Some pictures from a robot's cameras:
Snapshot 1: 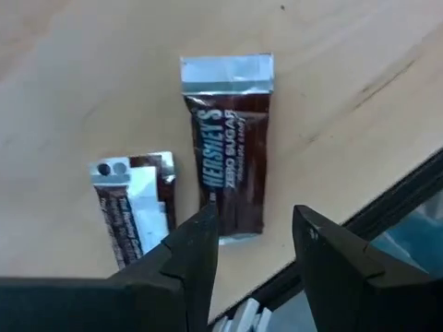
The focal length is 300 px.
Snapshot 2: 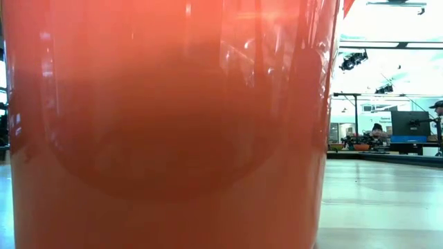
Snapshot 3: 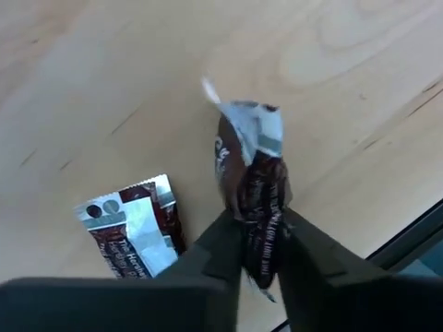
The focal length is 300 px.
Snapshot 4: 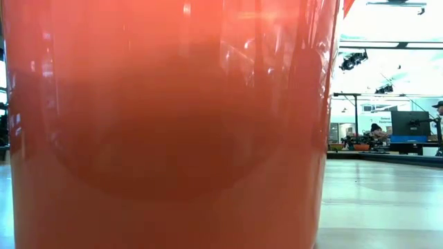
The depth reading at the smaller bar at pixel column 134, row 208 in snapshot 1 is 11.6 cm.
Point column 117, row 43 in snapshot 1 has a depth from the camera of 10.0 cm.
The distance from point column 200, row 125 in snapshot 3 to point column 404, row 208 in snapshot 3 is 9.0 cm.
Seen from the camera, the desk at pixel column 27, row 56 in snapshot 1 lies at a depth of 9.8 cm.
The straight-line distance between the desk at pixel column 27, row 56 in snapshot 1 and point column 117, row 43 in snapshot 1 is 2.9 cm.
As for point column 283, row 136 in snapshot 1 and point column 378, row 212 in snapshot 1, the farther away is point column 378, row 212 in snapshot 1.
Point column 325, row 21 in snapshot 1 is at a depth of 10.5 cm.
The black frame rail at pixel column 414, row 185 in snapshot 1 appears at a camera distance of 14.3 cm.
